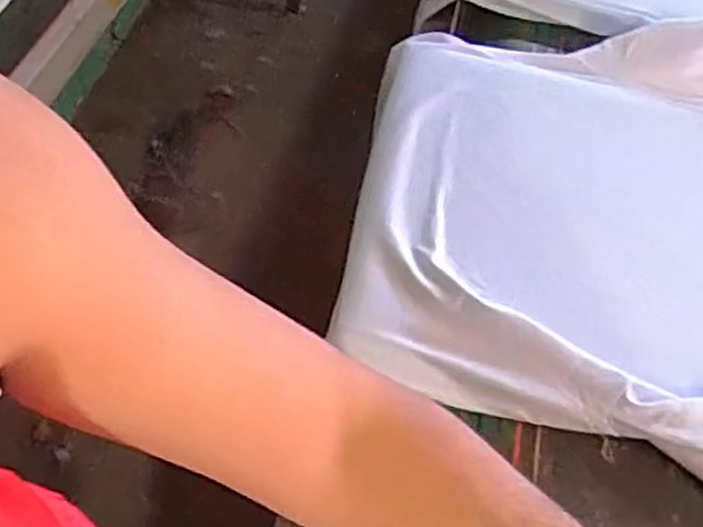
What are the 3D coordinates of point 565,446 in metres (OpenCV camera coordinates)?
(0.172, 0.146, 0.648)

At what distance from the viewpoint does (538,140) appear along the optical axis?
78.3 centimetres

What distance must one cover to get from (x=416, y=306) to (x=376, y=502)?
0.27 m

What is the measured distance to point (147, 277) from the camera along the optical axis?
0.28 metres

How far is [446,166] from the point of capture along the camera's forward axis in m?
0.76

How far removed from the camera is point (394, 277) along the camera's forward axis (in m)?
0.66

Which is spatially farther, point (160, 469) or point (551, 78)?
point (551, 78)

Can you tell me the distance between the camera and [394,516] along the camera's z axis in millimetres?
399

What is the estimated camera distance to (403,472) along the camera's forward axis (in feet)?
1.27

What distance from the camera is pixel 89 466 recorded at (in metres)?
0.64

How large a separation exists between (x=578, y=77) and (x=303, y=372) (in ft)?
2.08

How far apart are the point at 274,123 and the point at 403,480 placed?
5.605 feet

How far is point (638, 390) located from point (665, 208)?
205 millimetres

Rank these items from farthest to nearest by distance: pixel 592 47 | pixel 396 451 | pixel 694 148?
pixel 592 47, pixel 694 148, pixel 396 451

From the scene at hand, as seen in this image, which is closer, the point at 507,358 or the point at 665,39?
the point at 507,358

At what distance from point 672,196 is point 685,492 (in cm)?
28.0

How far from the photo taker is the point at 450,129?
0.79 meters

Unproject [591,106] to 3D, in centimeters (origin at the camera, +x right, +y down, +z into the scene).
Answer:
(25.3, -16.9, 81.8)

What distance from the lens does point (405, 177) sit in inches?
29.15

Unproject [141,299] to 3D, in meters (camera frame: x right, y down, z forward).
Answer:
(-0.080, 0.013, 0.282)

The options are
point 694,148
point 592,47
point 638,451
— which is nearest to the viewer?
point 638,451

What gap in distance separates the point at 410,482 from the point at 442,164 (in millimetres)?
430
